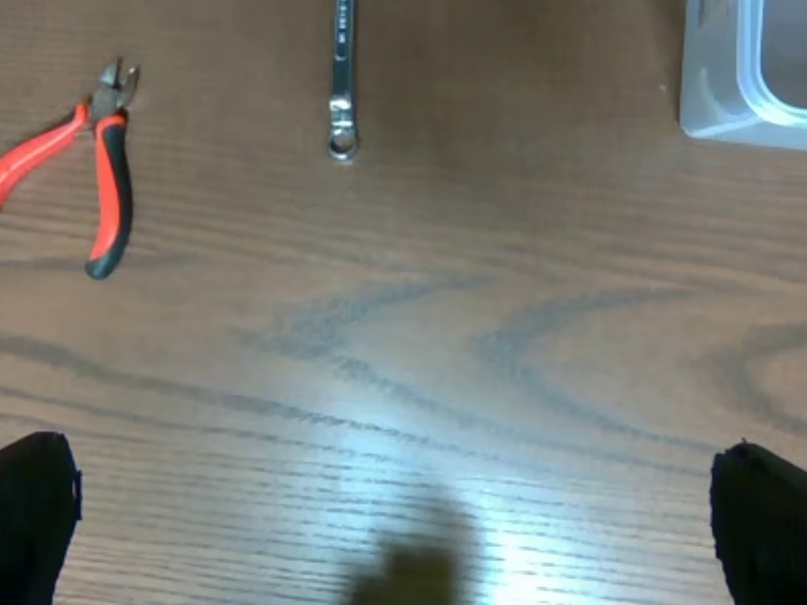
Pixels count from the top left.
The pliers at 97,117 is located twelve inches from the end effector's fingertips.
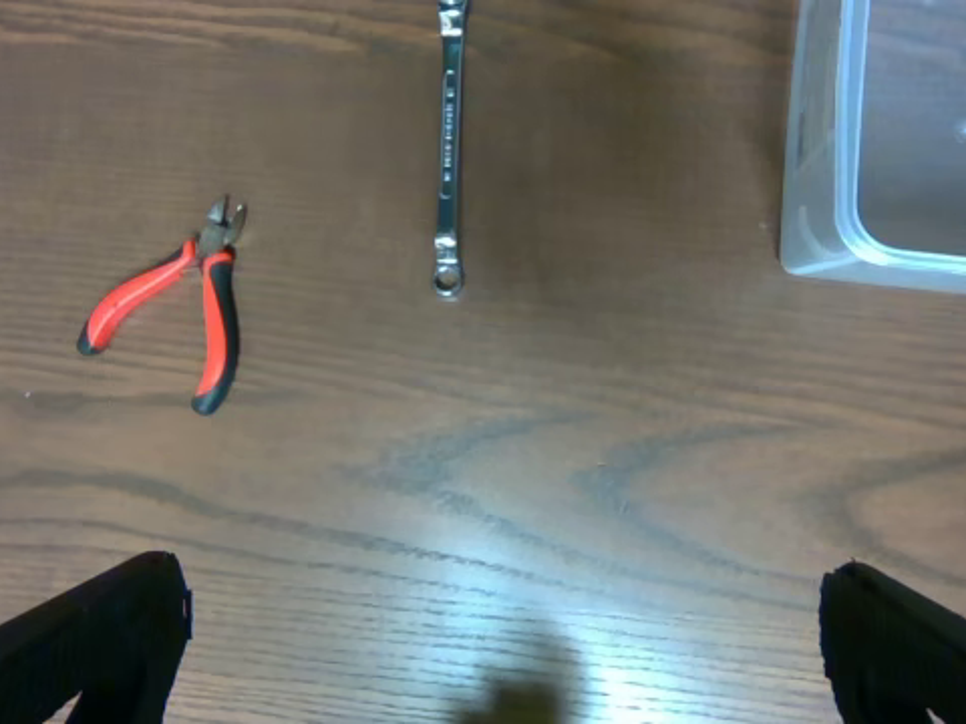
The pliers at 204,252 is located twelve inches from the end effector's fingertips.
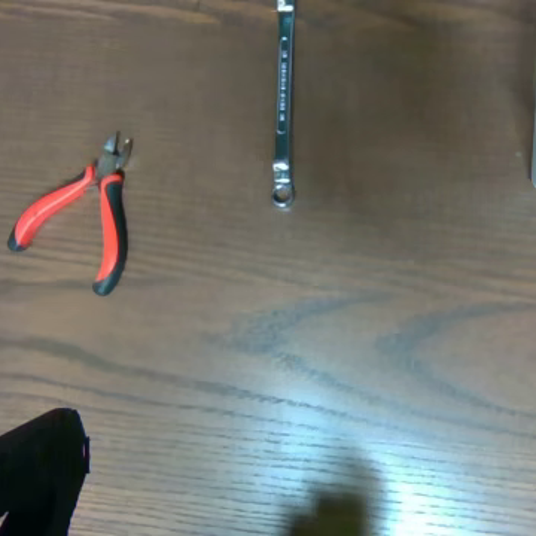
The silver wrench at 283,186 is located ten inches from the end effector's fingertips.
